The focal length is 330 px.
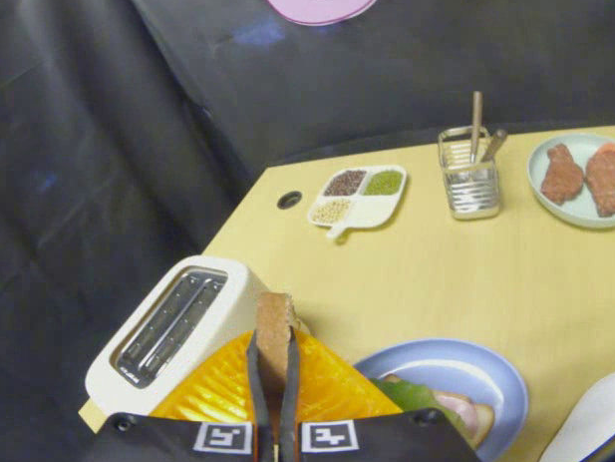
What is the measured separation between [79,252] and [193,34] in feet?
2.25

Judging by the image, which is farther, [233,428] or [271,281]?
[271,281]

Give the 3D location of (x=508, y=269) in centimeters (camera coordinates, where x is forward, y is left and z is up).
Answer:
(34.2, -24.5, -5.8)

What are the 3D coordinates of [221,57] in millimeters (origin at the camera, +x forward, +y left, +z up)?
(684, 205, 492)

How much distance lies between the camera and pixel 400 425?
7.0 centimetres

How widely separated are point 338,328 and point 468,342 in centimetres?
16.3

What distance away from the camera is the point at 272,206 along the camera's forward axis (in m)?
0.67

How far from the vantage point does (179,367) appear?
0.21 m

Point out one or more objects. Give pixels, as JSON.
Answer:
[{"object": "bread", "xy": [274, 326]}]

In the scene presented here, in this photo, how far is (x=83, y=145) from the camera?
2.023 feet

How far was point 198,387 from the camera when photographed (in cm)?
9.3

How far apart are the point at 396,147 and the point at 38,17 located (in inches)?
40.15

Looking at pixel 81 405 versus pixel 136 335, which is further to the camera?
pixel 81 405

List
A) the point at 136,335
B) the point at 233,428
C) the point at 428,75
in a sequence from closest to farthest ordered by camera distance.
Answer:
1. the point at 233,428
2. the point at 136,335
3. the point at 428,75

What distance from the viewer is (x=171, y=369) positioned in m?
0.21

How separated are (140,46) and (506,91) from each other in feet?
3.00

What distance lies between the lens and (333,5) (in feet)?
1.68

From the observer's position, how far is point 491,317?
310mm
